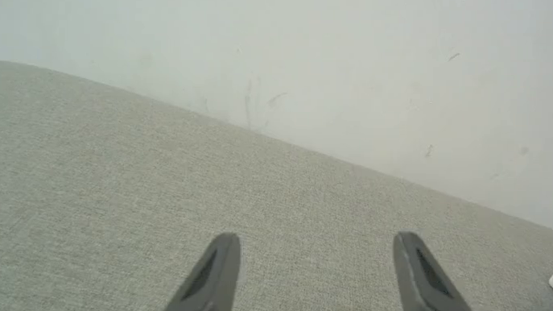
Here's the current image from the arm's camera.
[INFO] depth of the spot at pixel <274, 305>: 21.4cm
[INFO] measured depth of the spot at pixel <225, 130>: 41.9cm
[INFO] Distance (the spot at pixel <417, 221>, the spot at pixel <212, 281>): 28.4cm
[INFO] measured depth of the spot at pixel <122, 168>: 30.0cm
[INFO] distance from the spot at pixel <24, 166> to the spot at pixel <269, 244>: 16.8cm
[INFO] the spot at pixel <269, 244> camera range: 25.7cm
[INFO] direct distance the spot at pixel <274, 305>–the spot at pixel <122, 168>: 15.5cm
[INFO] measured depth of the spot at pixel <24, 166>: 28.0cm
